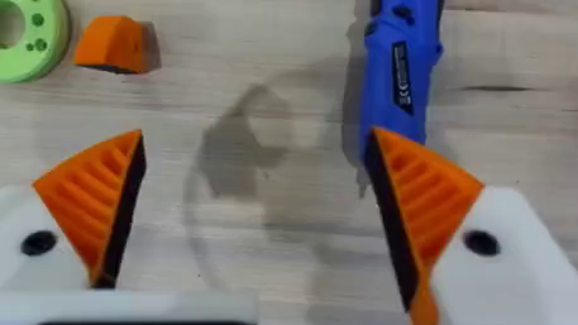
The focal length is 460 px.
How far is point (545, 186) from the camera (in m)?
0.36
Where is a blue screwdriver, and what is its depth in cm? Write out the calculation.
Position in the image: (404, 38)
Edge pixels: (367, 24), (439, 29)
Size in pixels = √((439 − 367)² + (29 − 24)²) = 72 px
Actual size ≈ 4.9 cm
Depth = focal length × actual size ÷ size in pixels = 460 × 4.9 ÷ 72 = 31.3 cm
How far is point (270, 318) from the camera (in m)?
0.37
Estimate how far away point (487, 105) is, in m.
0.36
